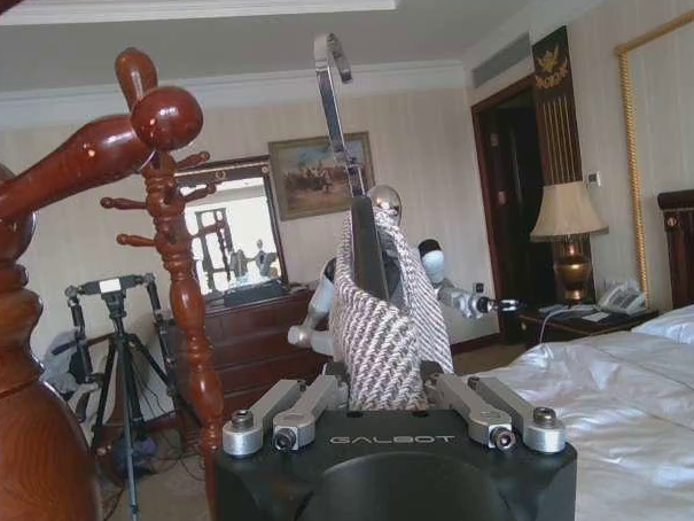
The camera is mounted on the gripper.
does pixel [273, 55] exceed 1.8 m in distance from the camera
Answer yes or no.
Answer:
Yes
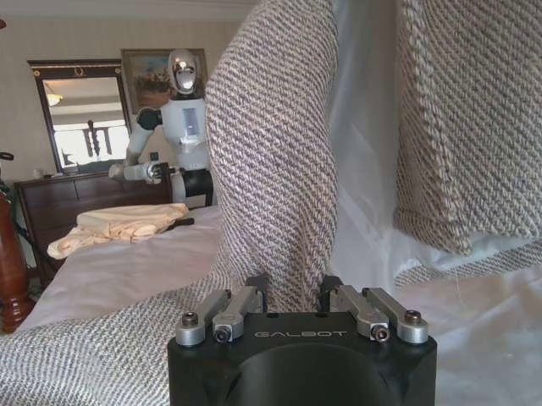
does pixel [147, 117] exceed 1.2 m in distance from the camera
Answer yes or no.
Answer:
Yes
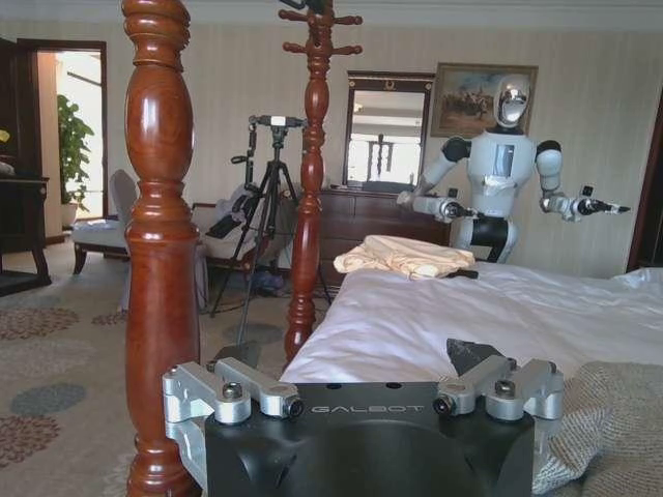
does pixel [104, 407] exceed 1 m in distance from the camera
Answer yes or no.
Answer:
Yes
